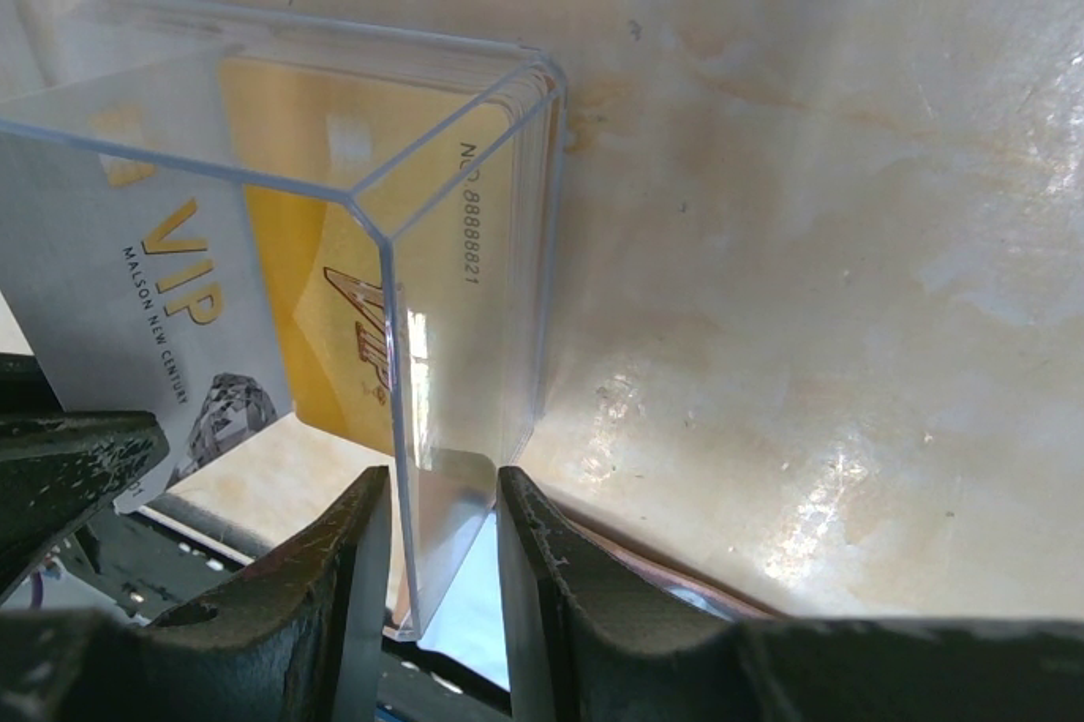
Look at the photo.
Edge to edge, the grey VIP card at x=114, y=237 spans 0.045m.
